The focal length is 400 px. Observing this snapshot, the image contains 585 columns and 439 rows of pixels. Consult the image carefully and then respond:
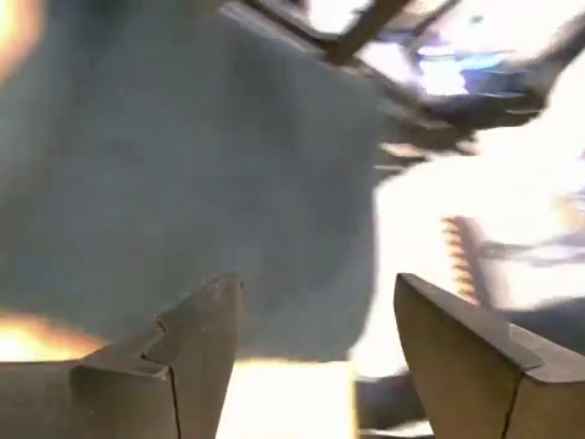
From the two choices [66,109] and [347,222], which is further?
[347,222]

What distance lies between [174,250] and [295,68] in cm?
17.0

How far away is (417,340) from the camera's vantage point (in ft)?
0.296

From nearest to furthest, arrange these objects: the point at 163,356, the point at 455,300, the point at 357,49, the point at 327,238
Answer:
1. the point at 163,356
2. the point at 455,300
3. the point at 327,238
4. the point at 357,49

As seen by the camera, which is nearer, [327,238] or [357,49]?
[327,238]

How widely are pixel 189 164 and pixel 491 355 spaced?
0.190 metres

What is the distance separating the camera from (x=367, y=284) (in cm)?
26.9

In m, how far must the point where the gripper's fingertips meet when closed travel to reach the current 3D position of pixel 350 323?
0.156

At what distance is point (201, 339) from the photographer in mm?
69

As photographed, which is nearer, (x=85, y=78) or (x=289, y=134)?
(x=85, y=78)

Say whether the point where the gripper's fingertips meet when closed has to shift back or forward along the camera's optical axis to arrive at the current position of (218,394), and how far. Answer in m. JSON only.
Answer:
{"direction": "back", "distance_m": 0.027}

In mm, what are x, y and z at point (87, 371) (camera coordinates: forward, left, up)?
(37, 20, -15)

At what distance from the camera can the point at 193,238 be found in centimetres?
21.1

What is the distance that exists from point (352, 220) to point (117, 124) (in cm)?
16.1

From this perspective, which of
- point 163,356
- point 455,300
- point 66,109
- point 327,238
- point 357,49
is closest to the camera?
point 163,356

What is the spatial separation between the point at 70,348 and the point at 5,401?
16.6 centimetres

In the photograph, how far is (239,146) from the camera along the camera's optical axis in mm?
248

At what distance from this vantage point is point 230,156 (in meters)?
0.241

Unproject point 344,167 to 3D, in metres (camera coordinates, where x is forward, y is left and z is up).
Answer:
(0.293, -0.038, 0.038)

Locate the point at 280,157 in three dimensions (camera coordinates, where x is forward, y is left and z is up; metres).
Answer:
(0.266, 0.008, 0.041)

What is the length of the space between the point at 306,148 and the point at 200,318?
0.220m

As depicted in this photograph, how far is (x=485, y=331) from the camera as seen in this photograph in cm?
7.1

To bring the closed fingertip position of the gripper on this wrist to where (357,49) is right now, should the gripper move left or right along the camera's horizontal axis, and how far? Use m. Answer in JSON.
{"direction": "right", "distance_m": 0.064}

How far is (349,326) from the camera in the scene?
25.5 cm

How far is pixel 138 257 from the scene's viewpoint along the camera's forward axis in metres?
0.193

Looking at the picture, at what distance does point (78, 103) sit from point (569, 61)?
0.618 m

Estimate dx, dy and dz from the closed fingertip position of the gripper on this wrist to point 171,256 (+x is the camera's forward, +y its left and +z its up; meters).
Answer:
(0.093, 0.070, 0.001)
